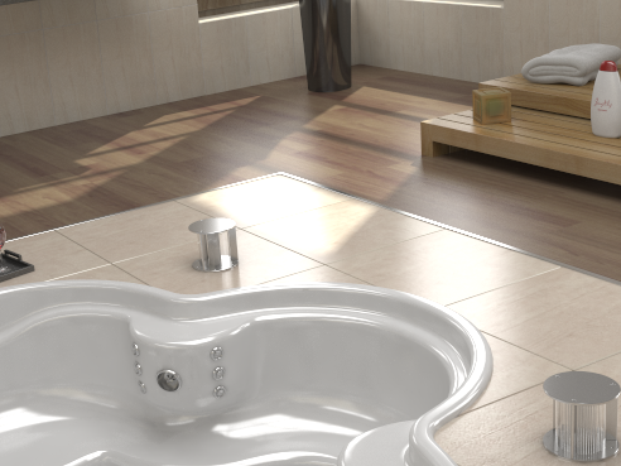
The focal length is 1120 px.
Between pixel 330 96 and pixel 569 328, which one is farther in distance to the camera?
pixel 330 96

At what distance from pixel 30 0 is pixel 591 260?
9.43 ft

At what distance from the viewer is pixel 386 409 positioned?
3.23 m

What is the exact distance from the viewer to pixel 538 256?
3453mm

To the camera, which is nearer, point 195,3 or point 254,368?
point 254,368

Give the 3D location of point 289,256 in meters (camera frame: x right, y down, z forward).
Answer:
(-0.07, 0.08, 3.59)

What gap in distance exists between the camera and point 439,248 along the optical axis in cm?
359

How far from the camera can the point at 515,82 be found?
15.9 feet

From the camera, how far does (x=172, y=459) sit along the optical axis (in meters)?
3.19

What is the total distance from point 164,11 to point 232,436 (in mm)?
3280

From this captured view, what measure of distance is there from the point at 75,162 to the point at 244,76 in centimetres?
163

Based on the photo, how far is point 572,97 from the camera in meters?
4.49

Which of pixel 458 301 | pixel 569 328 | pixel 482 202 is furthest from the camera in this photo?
pixel 482 202

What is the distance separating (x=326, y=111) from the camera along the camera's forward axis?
220 inches

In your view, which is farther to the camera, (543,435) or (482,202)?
(482,202)

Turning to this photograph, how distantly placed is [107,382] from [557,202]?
1660mm

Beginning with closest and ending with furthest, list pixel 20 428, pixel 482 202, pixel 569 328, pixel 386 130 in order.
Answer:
1. pixel 569 328
2. pixel 20 428
3. pixel 482 202
4. pixel 386 130

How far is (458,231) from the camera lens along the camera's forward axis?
3.72 meters

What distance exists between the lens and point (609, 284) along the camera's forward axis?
10.6 ft

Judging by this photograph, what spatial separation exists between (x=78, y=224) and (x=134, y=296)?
820 millimetres

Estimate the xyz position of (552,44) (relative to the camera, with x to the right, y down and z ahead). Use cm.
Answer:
(115, -90, 552)

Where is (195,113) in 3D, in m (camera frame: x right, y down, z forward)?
(-0.60, -0.62, 5.79)

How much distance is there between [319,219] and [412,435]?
1611 mm
